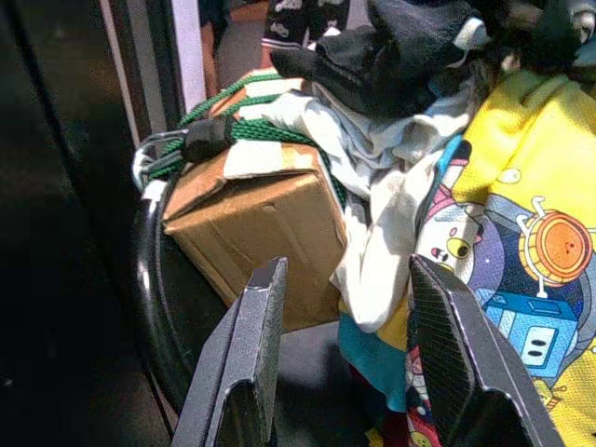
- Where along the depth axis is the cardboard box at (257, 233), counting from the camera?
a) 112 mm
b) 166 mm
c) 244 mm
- c
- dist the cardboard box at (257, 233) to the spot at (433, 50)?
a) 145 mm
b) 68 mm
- a
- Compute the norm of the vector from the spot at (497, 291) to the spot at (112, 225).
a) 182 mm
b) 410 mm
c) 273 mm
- c
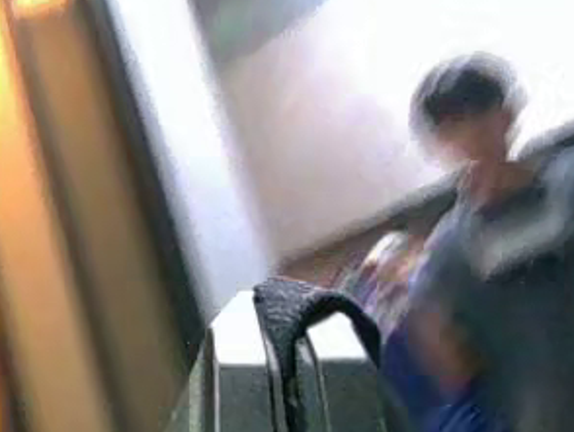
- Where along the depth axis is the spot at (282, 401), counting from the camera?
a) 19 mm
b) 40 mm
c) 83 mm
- c
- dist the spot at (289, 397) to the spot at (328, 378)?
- 5 mm
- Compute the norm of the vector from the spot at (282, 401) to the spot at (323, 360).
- 7 mm
